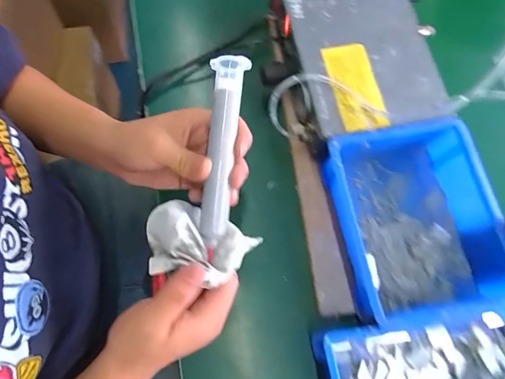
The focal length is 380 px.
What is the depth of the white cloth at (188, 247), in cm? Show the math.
Edge pixels: (146, 225), (239, 268)
True size: about 9.3 cm
Size in pixels = sqrt((239 - 146)^2 + (268 - 225)^2) = 102 px
Distance from the camera = focal length * true size / size in pixels = 380 * 9.3 / 102 = 34.6 cm
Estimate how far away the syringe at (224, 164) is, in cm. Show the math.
Edge pixels: (228, 55), (216, 247)
True size: about 17.8 cm
Size in pixels = sqrt((228 - 216)^2 + (247 - 55)^2) = 192 px
Distance from the camera = focal length * true size / size in pixels = 380 * 17.8 / 192 = 35.2 cm
